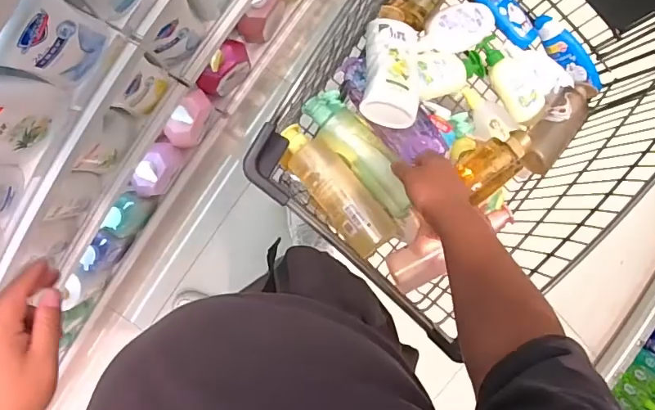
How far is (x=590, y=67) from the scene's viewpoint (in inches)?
33.59

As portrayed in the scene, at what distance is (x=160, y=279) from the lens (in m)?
1.293

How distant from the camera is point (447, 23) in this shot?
0.834m

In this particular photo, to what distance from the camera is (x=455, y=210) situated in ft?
1.659

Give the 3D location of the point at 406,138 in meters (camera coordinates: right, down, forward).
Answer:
(0.126, -0.107, 0.787)

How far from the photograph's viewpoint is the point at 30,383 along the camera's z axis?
30.6 cm

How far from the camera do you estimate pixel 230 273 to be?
141.0cm

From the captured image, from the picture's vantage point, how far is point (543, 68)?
88.6 cm

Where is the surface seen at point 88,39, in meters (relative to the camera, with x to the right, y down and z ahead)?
(-0.261, -0.206, 0.518)

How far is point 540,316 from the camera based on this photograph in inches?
13.88

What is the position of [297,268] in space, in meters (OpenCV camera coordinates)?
(-0.037, 0.076, 0.600)

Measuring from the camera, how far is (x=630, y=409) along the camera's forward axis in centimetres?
115.7
